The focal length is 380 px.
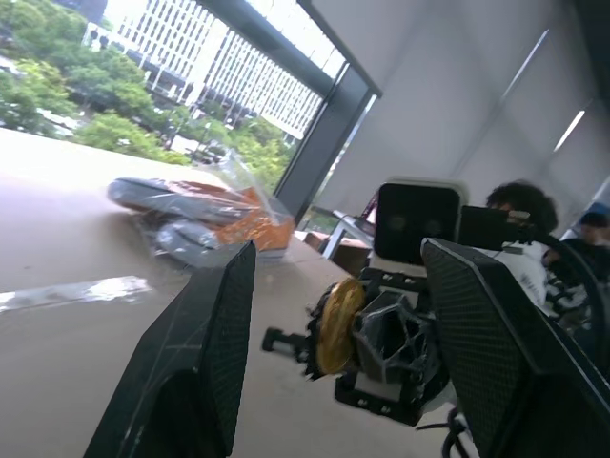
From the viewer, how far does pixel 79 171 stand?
0.55 metres

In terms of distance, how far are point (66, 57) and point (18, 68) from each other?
0.11 metres

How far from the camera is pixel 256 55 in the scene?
1.21 metres

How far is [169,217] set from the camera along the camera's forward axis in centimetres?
47.3

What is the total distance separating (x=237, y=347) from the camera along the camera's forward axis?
0.08 meters

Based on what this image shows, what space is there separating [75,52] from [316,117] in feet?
2.58

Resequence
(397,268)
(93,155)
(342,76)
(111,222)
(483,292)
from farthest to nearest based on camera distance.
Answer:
(342,76)
(93,155)
(111,222)
(397,268)
(483,292)

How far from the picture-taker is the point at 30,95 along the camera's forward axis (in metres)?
0.98

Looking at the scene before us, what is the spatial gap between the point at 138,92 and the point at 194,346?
120.8 cm

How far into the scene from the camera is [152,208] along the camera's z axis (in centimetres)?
46.9

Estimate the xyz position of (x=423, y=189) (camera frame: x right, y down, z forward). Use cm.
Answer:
(5.9, -2.1, 19.2)

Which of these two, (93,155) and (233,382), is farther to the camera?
(93,155)

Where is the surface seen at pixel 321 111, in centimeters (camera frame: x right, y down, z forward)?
(5.4, -44.9, 141.4)

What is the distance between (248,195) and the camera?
0.64 meters

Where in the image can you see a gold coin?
(339,323)

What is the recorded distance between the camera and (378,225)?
0.20 meters

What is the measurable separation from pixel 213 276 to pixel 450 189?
0.485 ft

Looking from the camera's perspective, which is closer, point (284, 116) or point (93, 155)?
point (93, 155)
